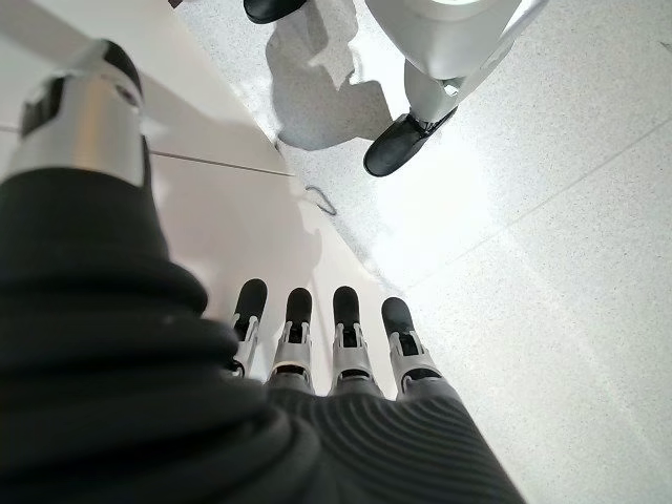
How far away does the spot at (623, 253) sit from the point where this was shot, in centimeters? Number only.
58.4
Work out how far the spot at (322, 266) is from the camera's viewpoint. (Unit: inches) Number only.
13.1
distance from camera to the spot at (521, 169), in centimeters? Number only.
58.5
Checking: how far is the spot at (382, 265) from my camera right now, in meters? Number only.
0.626
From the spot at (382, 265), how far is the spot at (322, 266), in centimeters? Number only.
31.9
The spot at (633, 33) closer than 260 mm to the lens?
no
